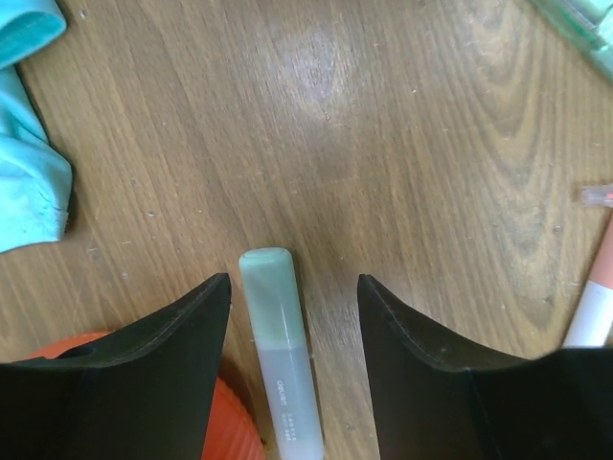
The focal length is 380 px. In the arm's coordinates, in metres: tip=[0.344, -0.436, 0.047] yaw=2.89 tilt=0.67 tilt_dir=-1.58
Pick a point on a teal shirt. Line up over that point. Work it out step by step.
Teal shirt: pixel (34, 174)
Where the gripper would land: (306, 262)
Gap right in the picture: about -0.116 m
Gap up in the picture: about 0.040 m
Picture right, in the arm's axes = (cos(yaw), sin(yaw)) = (cos(2.89), sin(2.89)) = (-0.969, 0.249)
Picture up, in the arm's axes = (-sin(yaw), cos(yaw)) = (-0.249, -0.969)
Move = gap right * picture right + gap up * picture up = -0.116 * (-0.969, 0.249) + 0.040 * (-0.249, -0.969) = (0.102, -0.068) m
Goal = tip + move = (0.344, -0.436) + (0.102, -0.068) = (0.446, -0.504) m
Length of the move = sqrt(0.102^2 + (-0.068)^2) = 0.123 m
Already lined up (within 0.02 m)? 0.123 >= 0.02, so no
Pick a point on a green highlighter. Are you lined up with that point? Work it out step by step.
Green highlighter: pixel (584, 19)
Where the gripper would land: (306, 262)
Gap right in the picture: about 0.099 m
Gap up in the picture: about 0.094 m
Picture right, in the arm's axes = (cos(yaw), sin(yaw)) = (cos(2.89), sin(2.89)) = (-0.969, 0.249)
Picture up, in the arm's axes = (-sin(yaw), cos(yaw)) = (-0.249, -0.969)
Move = gap right * picture right + gap up * picture up = 0.099 * (-0.969, 0.249) + 0.094 * (-0.249, -0.969) = (-0.119, -0.066) m
Goal = tip + move = (0.344, -0.436) + (-0.119, -0.066) = (0.225, -0.502) m
Length of the move = sqrt((-0.119)^2 + (-0.066)^2) = 0.136 m
Lined up (within 0.02 m)? 0.136 >= 0.02, so no
